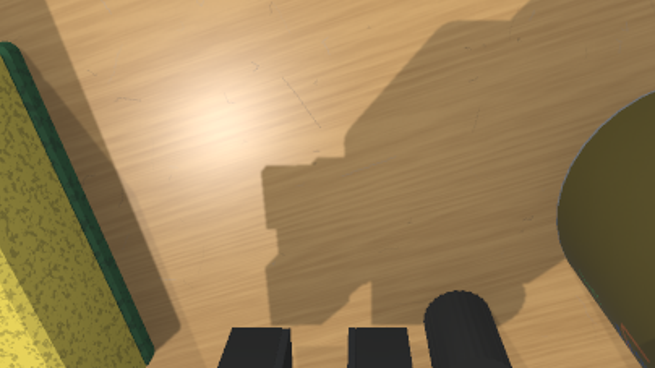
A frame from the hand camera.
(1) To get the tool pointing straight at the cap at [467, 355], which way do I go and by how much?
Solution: right 1.4 inches and up 0.3 inches
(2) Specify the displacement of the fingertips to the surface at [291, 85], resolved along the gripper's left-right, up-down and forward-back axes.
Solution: left 0.3 inches, up 2.7 inches and forward 0.6 inches
